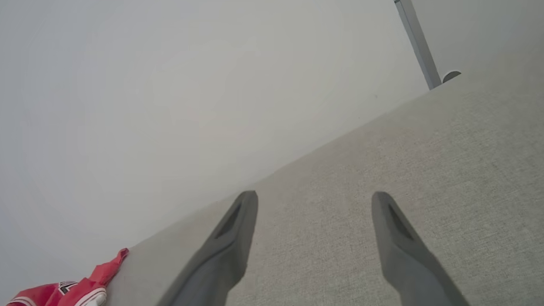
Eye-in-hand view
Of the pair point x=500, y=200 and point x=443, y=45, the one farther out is point x=443, y=45.
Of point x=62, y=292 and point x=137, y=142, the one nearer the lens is point x=62, y=292.
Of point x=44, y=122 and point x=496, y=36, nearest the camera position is point x=496, y=36.
